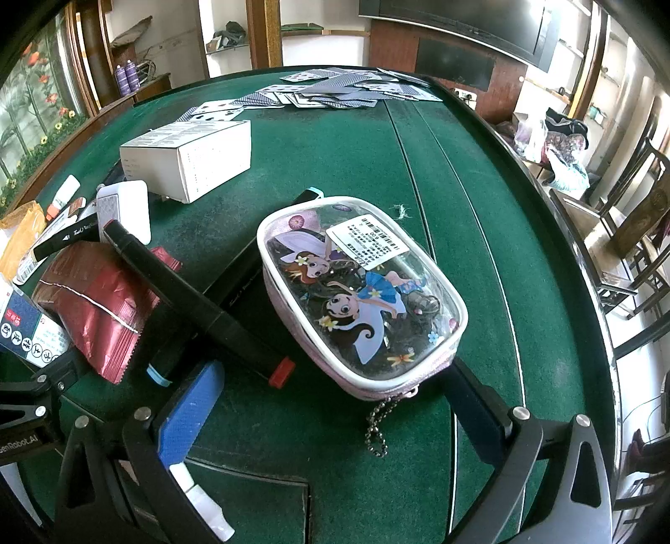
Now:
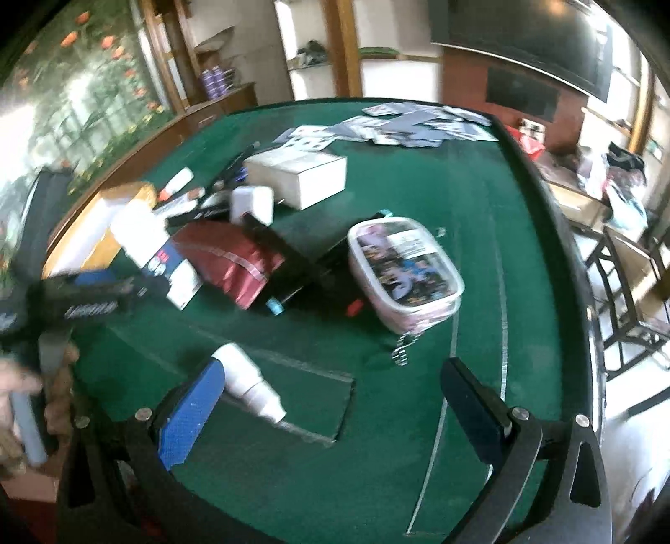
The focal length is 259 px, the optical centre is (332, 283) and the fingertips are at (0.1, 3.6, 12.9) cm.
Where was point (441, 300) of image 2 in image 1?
[440, 349]
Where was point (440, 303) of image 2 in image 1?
[439, 355]
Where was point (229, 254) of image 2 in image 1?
[88, 296]
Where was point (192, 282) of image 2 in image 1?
[60, 343]
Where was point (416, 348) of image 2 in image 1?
[399, 416]
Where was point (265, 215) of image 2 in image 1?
[137, 221]
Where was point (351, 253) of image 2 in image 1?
[265, 271]
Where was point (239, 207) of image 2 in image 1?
[103, 216]
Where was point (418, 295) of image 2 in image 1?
[401, 348]
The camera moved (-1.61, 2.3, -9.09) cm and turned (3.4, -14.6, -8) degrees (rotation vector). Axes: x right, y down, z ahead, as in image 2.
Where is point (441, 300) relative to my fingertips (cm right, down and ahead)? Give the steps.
Match in image 1: (440, 349)
Lens distortion: small
Corrected for the turn = (440, 349) rotated by (-3.4, 14.6, 8) degrees = (518, 400)
Shift in y = 400 − 300 = 100 px
Pixels from centre = 400 − 283 = 117 px
Depth = (focal length × move down − pixels from centre × move ahead) / shift = (259 × 2.3 − 117 × (-9.09)) / 100 = (595.7 − (-1063.53)) / 100 = 1659.23 / 100 = 16.6 cm
Right of the camera ≈ 7.5 cm
Down from the camera ≈ 1.1 cm
From the fingertips = (right, down, depth) − fingertips = (7.5, 1.1, 16.6) − (0.1, 3.6, 12.9) = (7.4, -2.5, 3.7) cm
Between the fingers? no
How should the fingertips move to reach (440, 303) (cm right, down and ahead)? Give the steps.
Match in image 1: (439, 355)
Lens distortion: small
Corrected for the turn = (439, 355) rotated by (-3.4, 14.6, 8) degrees = (516, 406)
Shift in y = 406 − 303 = 103 px
Pixels from centre = 406 − 283 = 123 px
Depth = (focal length × move down − pixels from centre × move ahead) / shift = (259 × 2.3 − 123 × (-9.09)) / 103 = (595.7 − (-1118.07)) / 103 = 1713.77 / 103 = 16.6 cm
Right of the camera ≈ 7.4 cm
Down from the camera ≈ 1.4 cm
From the fingertips = (right, down, depth) − fingertips = (7.4, 1.4, 16.6) − (0.1, 3.6, 12.9) = (7.3, -2.2, 3.7) cm
Between the fingers? no
